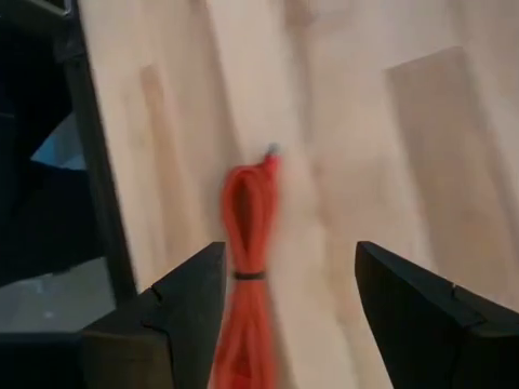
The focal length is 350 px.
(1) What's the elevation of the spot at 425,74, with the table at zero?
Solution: 0 mm
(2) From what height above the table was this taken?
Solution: 195 mm
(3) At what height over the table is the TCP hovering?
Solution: 89 mm
